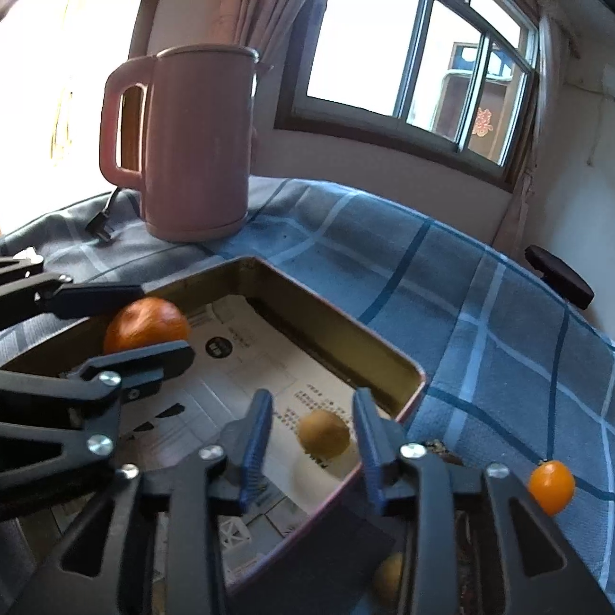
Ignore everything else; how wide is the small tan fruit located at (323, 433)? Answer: around 2.5 cm
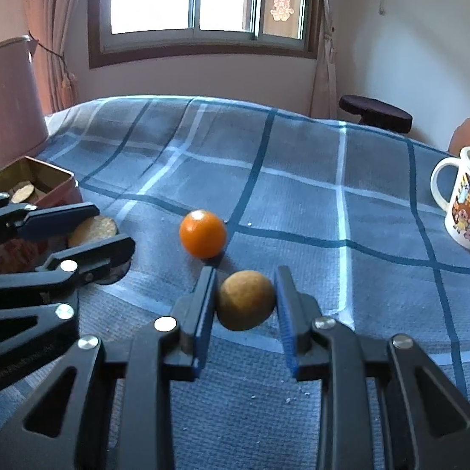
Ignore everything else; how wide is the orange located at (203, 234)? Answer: around 3.6 cm
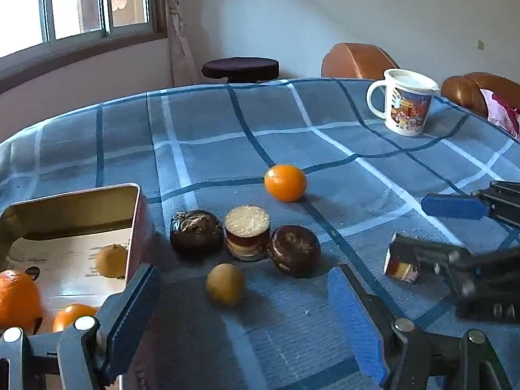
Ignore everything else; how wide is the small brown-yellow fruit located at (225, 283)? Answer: around 2.6 cm
